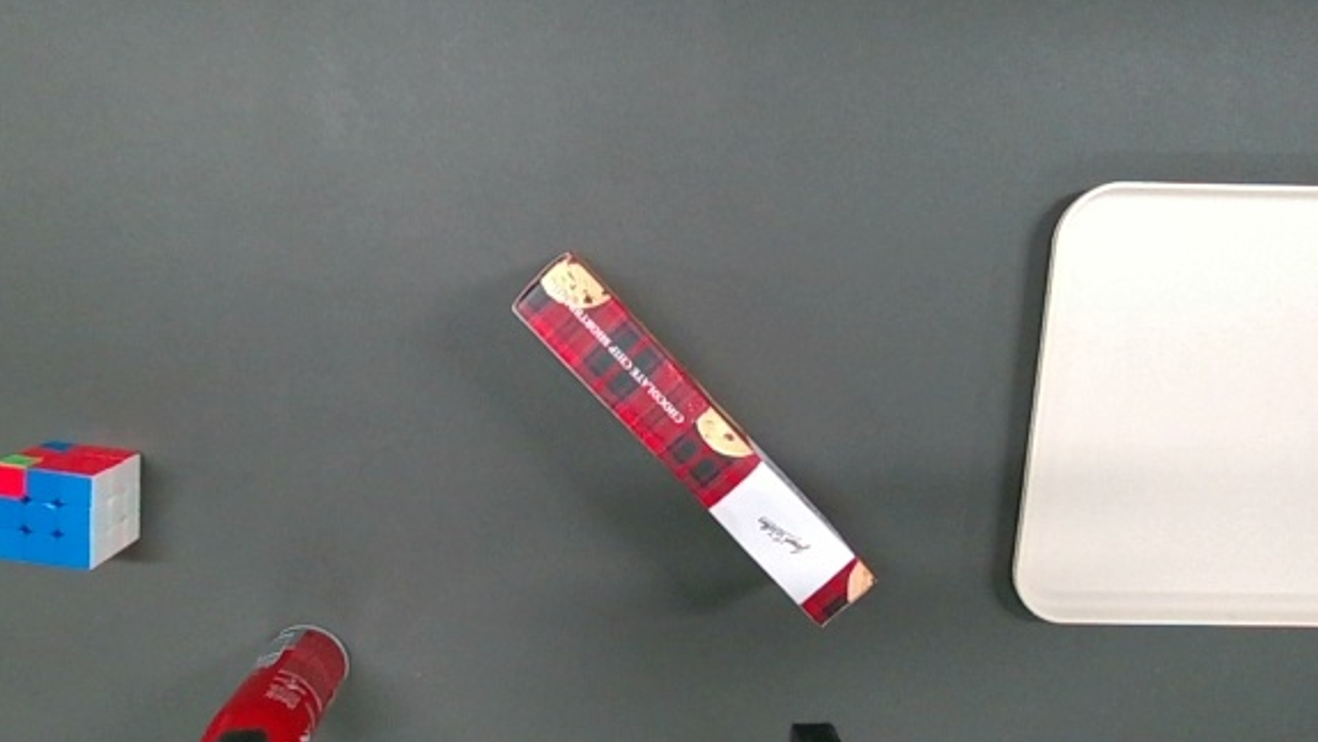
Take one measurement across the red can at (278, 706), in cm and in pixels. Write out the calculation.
Real size ≈ 4.9 cm
Edges: (239, 685), (318, 728)
Apparent size = √((318 - 239)² + (728 - 685)²) = 90 px
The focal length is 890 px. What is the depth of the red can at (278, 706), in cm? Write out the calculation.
Depth = focal length · real size / apparent size = 890 · 4.9 / 90 = 48.5 cm
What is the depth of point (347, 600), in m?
0.556
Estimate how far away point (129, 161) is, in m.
0.501
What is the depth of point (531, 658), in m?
0.565
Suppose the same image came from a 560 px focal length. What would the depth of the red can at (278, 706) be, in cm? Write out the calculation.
Depth = focal length · real size / apparent size = 560 · 4.9 / 90 = 30.5 cm
